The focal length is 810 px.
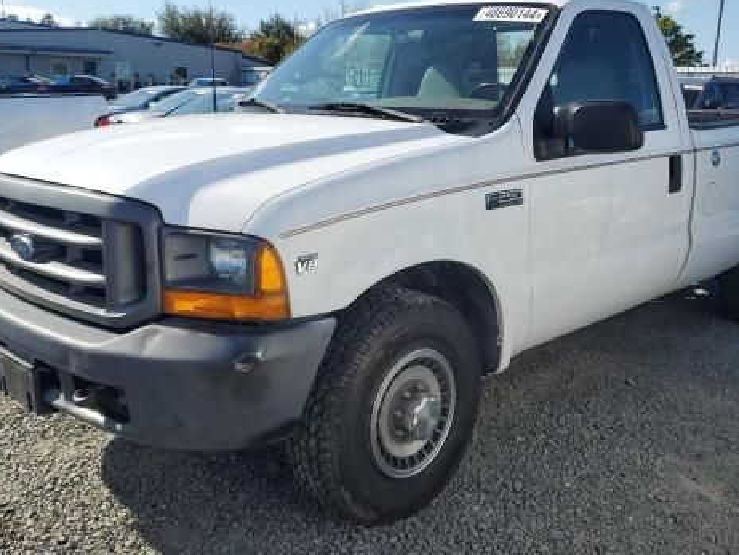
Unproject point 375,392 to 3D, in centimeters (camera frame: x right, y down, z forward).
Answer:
(2, 39, 277)

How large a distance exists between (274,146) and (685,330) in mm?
3661

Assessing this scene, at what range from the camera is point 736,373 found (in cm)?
469

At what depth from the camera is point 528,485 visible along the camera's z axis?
3.36 m

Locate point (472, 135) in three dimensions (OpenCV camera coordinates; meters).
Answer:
(0.40, -0.55, 3.13)

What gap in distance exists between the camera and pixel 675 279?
4.45m

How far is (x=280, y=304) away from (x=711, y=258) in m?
3.21

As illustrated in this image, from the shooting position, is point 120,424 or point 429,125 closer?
point 120,424

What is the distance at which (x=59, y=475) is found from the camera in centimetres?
336

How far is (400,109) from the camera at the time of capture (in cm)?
354

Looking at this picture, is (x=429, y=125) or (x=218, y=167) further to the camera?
(x=429, y=125)

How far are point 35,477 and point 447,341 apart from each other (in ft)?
5.89

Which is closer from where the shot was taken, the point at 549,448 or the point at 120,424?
the point at 120,424

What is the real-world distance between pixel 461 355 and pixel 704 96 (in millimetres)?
12098

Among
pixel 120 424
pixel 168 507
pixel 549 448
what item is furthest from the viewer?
pixel 549 448

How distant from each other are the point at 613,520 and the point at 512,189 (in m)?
1.33

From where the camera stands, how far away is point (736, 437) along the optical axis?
3.86 metres

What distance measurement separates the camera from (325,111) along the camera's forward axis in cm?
363

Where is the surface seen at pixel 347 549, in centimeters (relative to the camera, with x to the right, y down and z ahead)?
(-8, 97, 289)

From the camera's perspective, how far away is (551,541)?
296 centimetres

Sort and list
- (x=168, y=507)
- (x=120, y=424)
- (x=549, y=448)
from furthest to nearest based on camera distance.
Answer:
(x=549, y=448), (x=168, y=507), (x=120, y=424)

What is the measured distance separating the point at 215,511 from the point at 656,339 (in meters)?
3.28

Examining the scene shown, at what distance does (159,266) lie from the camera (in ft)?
8.17
